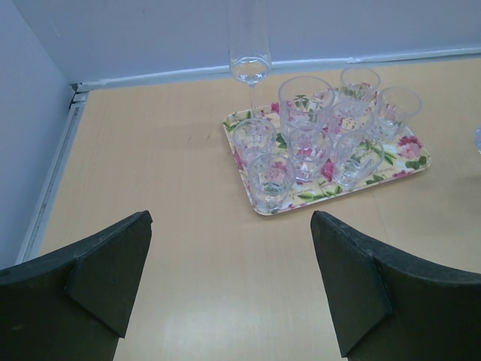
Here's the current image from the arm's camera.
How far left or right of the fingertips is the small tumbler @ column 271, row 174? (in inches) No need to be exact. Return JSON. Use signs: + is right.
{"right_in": 2}
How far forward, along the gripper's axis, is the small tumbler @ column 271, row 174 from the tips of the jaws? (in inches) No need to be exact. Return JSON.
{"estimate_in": 9}
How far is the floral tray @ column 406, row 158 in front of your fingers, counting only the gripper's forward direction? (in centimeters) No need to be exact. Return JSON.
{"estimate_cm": 25}
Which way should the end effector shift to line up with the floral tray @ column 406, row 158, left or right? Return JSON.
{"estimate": "right"}
